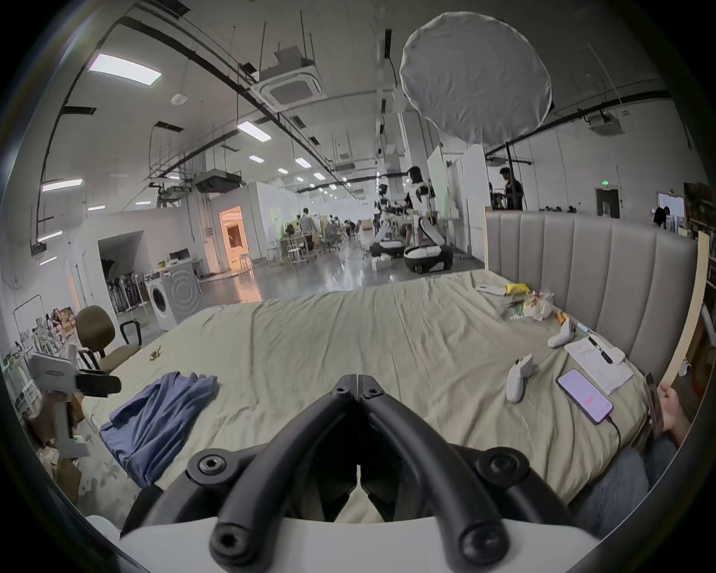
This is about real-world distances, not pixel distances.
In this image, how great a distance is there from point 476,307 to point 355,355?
48.7cm

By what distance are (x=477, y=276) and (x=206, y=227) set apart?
8314 millimetres

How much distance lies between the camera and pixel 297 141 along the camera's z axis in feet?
16.872

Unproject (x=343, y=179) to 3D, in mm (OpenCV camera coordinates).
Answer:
(-544, -3859, 7027)

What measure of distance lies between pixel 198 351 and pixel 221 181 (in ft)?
23.632

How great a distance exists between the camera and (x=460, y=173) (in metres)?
3.035

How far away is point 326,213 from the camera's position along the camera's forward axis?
277.47 inches

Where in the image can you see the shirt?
(156,418)

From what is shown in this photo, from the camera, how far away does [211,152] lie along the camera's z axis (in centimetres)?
514.5

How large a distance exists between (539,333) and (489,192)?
242.2 cm

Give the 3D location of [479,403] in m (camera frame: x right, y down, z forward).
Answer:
(0.245, 0.236, 0.341)

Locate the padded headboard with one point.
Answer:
(581, 279)

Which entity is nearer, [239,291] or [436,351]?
[436,351]

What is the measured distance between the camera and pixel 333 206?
6988 millimetres

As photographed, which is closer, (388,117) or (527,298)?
(527,298)

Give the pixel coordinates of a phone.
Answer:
(585, 396)

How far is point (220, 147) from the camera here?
5.227m

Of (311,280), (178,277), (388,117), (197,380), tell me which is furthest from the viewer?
(388,117)

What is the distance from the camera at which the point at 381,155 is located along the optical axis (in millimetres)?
6628

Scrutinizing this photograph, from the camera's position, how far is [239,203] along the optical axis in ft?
21.061
